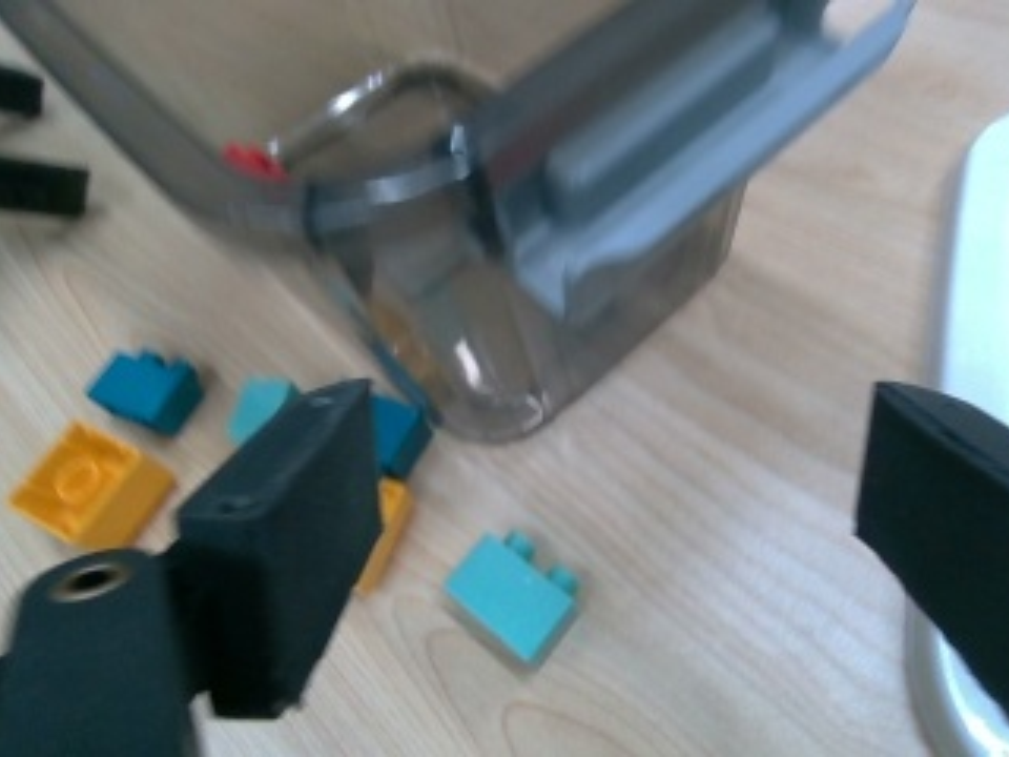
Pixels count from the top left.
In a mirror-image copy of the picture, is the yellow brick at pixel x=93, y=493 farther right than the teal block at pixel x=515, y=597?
yes
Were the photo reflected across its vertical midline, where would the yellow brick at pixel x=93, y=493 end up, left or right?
right
